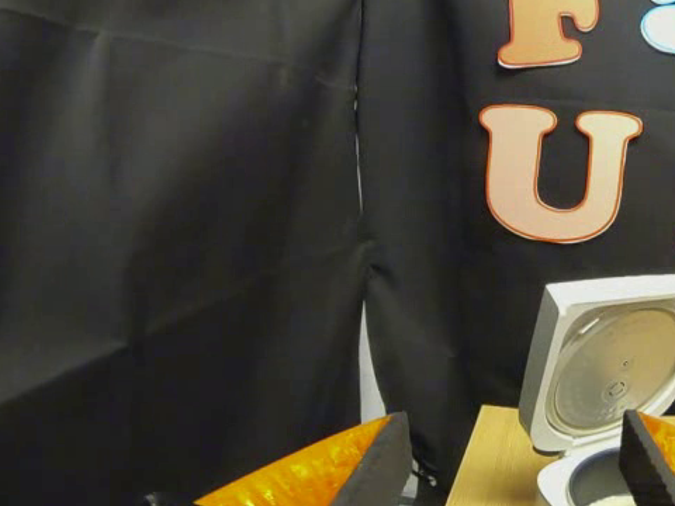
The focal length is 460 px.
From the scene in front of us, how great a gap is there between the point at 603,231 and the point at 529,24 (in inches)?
20.01

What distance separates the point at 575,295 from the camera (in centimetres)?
35.8

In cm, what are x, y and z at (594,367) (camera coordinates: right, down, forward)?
(26.0, 14.4, 40.4)

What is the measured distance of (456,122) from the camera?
2.925 ft

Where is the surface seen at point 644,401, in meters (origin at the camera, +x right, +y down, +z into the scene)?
(0.370, 0.228, 0.445)

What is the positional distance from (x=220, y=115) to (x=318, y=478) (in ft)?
2.010

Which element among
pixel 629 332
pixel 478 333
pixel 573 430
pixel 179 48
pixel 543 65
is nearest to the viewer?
pixel 629 332

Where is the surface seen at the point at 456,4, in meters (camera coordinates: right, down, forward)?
(0.206, -0.609, 0.816)

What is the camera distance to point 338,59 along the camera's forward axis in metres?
0.886

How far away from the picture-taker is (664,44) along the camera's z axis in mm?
596

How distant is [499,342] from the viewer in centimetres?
92.8

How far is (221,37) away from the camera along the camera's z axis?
0.597m

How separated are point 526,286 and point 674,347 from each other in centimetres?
46.7

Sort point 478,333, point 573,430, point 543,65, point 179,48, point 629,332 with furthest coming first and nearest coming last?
point 478,333 > point 543,65 > point 179,48 > point 573,430 > point 629,332

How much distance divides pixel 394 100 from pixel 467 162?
231mm

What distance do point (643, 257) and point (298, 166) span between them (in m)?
0.679

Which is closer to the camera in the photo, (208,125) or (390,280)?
(208,125)

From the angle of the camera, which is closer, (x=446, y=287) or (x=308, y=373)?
(x=308, y=373)

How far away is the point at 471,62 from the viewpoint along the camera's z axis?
825mm

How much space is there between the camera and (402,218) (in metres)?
0.984

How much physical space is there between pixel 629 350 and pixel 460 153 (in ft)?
2.053

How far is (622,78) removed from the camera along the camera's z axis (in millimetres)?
660

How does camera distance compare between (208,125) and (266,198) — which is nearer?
(208,125)
